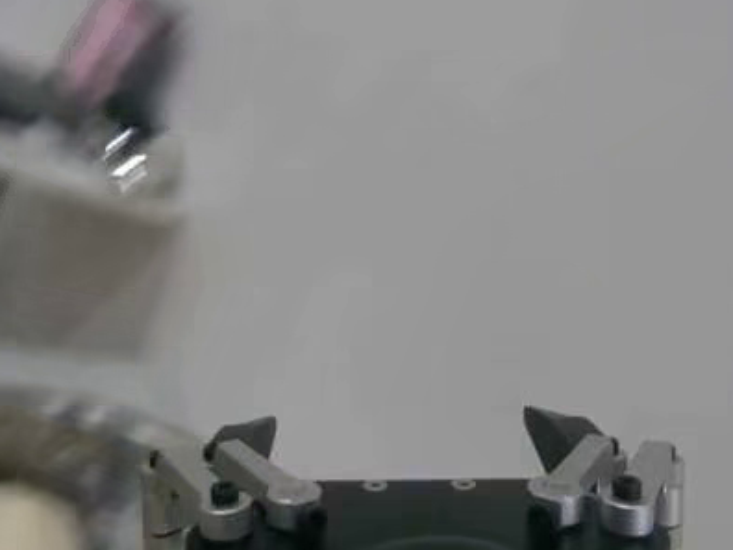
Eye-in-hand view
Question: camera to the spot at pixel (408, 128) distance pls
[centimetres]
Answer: 67.9 cm

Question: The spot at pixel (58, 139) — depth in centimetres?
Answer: 88.4 cm

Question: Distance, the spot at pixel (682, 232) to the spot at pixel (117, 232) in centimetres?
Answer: 86.6 cm

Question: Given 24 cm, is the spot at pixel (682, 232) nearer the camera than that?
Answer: no

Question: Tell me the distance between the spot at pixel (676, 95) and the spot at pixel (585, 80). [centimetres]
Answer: 8.5 cm

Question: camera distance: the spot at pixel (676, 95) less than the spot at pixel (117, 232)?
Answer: yes

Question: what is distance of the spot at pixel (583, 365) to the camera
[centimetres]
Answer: 49.8 cm

